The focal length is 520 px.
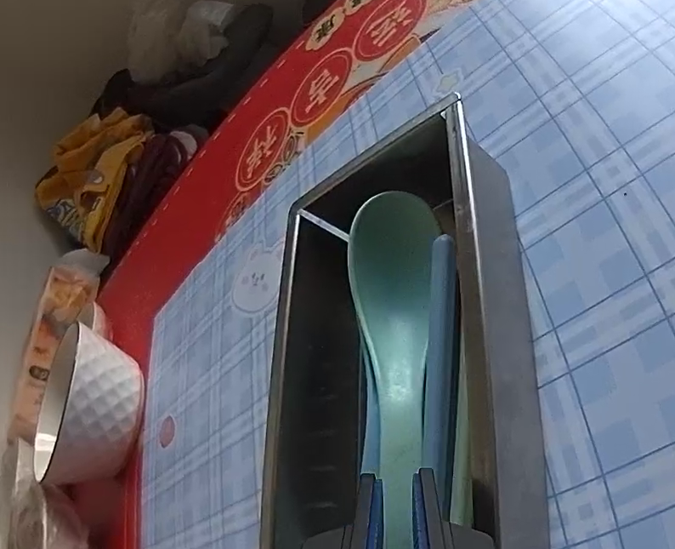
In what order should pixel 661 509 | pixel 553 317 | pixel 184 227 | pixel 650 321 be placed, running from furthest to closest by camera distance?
pixel 184 227 → pixel 553 317 → pixel 650 321 → pixel 661 509

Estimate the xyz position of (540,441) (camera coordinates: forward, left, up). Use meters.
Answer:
(0.141, -0.059, -0.048)

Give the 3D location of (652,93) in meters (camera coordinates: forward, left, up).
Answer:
(0.160, -0.111, 0.072)

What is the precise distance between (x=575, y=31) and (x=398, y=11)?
17.7 centimetres

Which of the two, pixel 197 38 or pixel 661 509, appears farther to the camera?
pixel 197 38

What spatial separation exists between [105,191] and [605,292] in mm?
796

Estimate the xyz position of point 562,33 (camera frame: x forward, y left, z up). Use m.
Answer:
(0.210, -0.098, 0.116)

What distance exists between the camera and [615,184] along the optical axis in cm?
16.0

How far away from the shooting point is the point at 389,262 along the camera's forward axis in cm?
19.6

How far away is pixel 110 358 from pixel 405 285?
0.317 meters

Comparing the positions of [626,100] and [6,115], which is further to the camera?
[6,115]

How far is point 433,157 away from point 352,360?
89mm

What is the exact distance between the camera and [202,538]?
0.270 metres

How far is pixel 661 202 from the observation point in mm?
143

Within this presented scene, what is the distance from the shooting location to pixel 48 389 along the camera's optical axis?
472 mm

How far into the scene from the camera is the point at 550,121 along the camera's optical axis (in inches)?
7.65

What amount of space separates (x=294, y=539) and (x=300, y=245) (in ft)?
0.391

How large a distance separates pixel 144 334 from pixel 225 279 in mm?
160

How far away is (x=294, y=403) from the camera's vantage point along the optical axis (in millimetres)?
190

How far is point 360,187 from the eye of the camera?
21.8 cm

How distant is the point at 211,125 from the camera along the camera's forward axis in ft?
3.126

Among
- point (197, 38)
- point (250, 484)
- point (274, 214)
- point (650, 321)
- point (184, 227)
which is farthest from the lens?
point (197, 38)

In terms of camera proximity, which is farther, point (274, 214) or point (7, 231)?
point (7, 231)
